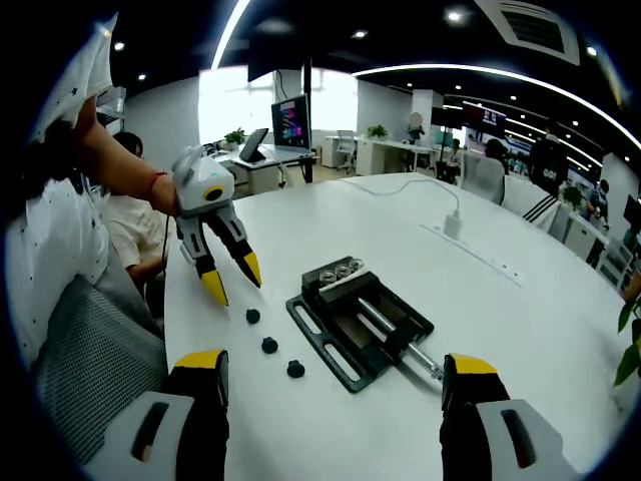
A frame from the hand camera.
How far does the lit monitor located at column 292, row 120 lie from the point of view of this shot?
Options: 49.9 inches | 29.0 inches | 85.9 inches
29.0 inches
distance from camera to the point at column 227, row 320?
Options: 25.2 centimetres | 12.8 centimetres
25.2 centimetres
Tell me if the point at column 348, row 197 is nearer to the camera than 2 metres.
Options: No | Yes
Yes
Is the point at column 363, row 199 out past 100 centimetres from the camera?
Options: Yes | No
No
